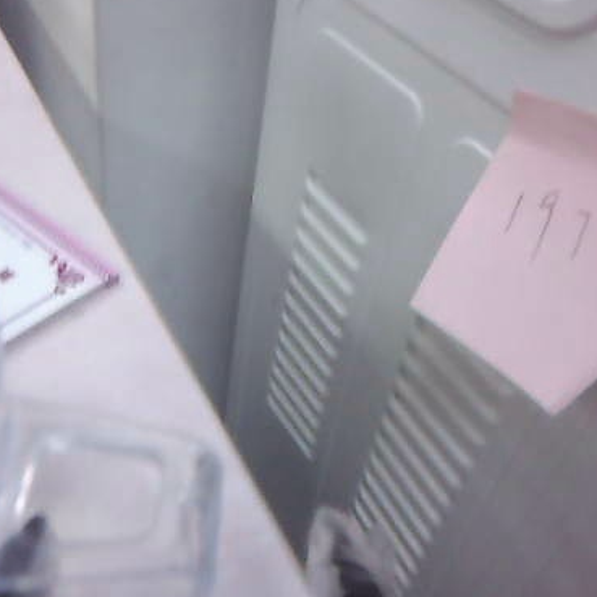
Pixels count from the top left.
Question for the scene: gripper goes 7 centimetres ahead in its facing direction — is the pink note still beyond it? Yes.
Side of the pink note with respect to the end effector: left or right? Right.
